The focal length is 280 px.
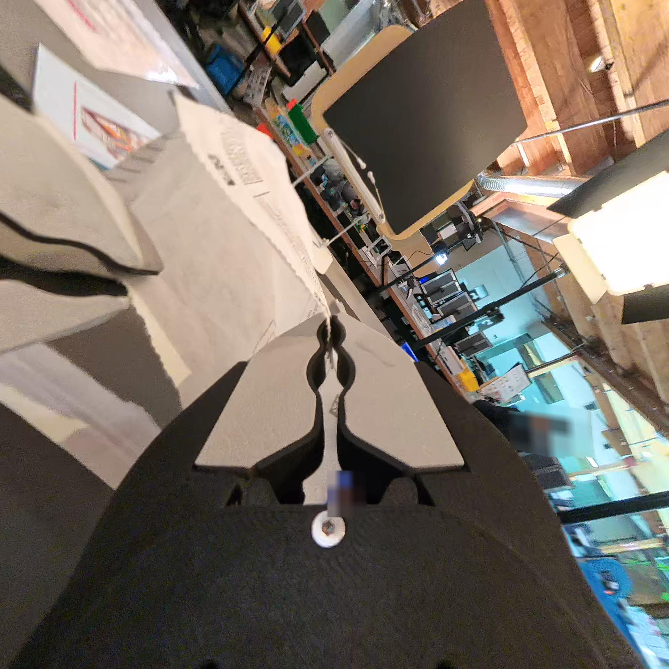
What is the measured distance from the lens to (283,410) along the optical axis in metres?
0.078

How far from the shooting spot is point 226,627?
3.9 cm

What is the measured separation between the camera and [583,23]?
295.1cm

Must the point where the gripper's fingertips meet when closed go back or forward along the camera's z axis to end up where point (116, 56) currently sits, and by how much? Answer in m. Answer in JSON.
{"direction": "forward", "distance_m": 0.223}

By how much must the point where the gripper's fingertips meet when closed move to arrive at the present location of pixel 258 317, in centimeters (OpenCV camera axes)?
(-2.7, 0.2, -3.9)

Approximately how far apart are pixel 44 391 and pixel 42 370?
0.041 ft

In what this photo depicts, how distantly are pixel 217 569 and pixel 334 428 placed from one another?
0.314 metres

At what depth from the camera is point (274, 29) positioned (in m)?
2.865

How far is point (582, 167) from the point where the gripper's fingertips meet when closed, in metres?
5.186

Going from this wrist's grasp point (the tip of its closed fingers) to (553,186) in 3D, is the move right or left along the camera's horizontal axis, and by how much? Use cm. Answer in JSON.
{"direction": "right", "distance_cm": 274.0}

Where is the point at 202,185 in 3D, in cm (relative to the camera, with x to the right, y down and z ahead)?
(-4.4, -5.0, 9.5)

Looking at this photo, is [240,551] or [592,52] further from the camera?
[592,52]

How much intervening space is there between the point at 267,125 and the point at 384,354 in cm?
188.5

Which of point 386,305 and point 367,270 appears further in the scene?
point 386,305

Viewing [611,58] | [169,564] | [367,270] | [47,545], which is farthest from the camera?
[611,58]

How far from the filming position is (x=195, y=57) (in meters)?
3.145

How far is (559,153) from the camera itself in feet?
14.533

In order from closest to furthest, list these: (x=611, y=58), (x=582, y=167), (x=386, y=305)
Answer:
(x=386, y=305) < (x=611, y=58) < (x=582, y=167)

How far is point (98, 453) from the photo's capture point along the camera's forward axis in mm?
164

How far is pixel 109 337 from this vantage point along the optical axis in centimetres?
19.9

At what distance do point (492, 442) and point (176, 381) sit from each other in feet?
0.738

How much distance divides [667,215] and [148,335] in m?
0.850

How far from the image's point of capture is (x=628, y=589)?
0.666 m

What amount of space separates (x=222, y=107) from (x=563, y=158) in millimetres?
5874

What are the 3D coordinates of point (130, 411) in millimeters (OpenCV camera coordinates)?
(-136, 51, 187)

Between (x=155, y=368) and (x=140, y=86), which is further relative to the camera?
(x=140, y=86)

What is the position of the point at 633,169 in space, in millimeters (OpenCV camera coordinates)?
(544, -300, 511)
